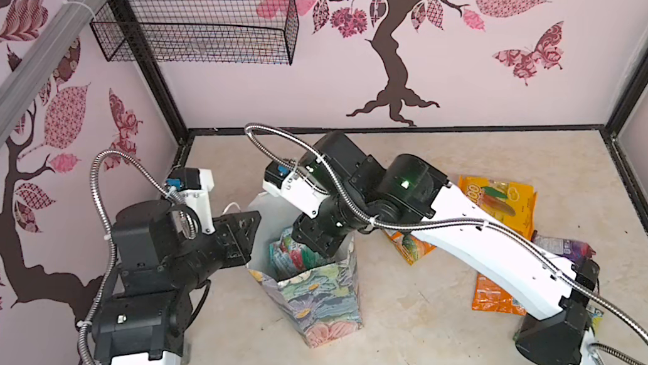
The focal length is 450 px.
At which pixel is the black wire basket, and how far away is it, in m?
(166, 10), 0.956 m
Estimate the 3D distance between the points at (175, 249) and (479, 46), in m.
0.843
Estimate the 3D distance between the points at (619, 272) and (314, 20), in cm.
86.4
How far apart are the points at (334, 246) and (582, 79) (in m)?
0.886
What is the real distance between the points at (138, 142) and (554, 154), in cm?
102.4
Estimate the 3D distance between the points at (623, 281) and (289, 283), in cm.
70.9
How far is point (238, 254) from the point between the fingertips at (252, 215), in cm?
11.0
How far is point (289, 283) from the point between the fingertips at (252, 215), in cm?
12.0
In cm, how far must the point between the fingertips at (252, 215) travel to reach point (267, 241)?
13.9
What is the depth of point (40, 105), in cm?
75.2
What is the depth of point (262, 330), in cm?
88.8
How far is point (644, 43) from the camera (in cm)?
109.6
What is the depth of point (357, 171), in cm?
54.1
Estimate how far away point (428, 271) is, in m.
0.968
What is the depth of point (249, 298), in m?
0.931
